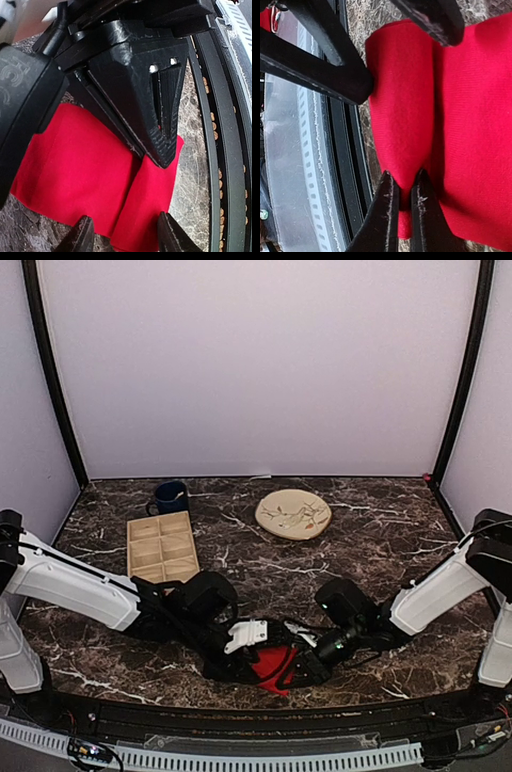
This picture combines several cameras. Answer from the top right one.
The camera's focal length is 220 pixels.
(1) How far are the pincers' tips from the socks at (400, 110)?
A. 3 cm B. 4 cm
Solution: A
